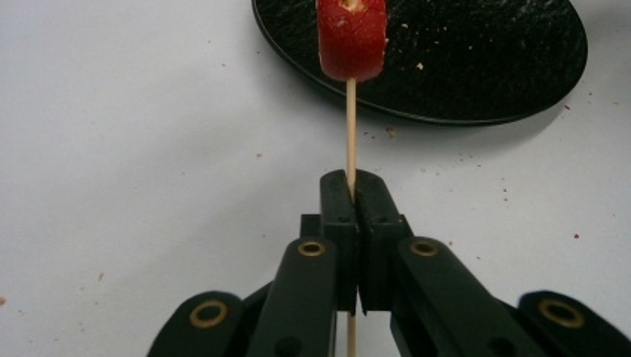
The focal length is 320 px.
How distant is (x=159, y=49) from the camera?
0.646 ft

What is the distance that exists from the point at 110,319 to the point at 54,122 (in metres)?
0.109

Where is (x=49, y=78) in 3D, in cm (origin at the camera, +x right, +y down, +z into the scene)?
(-15.0, -5.7, 18.0)

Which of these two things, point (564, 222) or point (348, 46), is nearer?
point (348, 46)

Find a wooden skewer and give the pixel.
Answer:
(350, 127)

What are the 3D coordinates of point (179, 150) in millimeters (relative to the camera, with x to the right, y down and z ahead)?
(-69, -14, 162)

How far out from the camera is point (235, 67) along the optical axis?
0.194 m

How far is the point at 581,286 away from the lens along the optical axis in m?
0.140

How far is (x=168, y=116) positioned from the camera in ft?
0.565

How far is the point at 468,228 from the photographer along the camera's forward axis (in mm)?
151

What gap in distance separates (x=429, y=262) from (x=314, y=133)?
117mm

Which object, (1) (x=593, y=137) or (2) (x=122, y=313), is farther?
(1) (x=593, y=137)

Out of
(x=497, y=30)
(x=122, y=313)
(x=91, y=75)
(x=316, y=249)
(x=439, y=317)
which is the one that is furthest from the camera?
(x=497, y=30)

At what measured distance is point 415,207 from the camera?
0.507 feet

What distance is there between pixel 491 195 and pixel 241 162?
0.413 feet

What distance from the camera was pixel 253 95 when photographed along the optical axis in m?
0.183

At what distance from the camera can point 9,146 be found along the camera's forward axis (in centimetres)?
15.7

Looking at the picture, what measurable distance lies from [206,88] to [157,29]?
64mm
